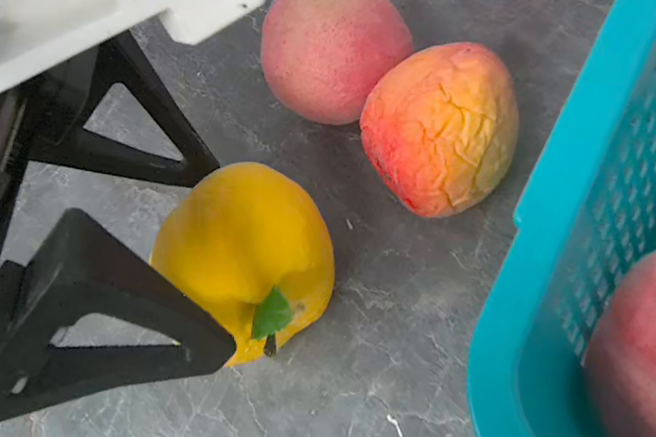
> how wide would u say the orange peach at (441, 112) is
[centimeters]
about 6.6cm
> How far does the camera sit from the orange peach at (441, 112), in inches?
about 9.9in
